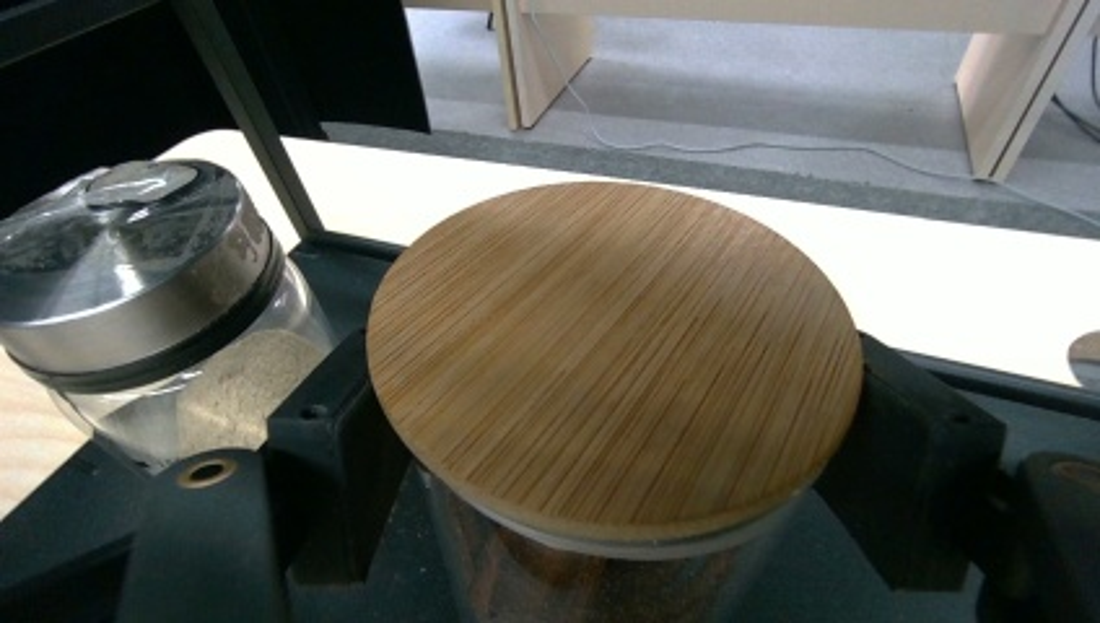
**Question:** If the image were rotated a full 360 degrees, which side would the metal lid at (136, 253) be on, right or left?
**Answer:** left

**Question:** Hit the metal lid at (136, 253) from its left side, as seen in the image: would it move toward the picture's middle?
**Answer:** yes

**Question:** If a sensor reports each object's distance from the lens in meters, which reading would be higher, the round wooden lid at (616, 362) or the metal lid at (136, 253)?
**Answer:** the metal lid

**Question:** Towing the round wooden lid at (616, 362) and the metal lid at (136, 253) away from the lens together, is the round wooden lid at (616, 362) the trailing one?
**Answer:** yes

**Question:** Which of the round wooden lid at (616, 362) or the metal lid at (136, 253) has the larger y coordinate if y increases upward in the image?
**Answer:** the metal lid

